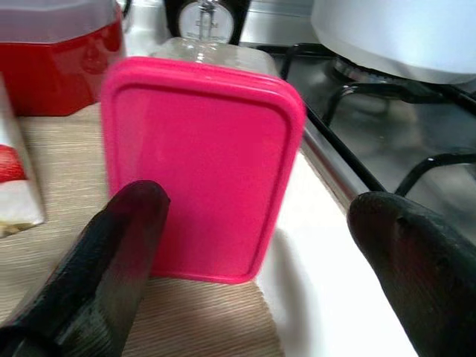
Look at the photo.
The physical width of the pink box comes out to 6.3 cm.
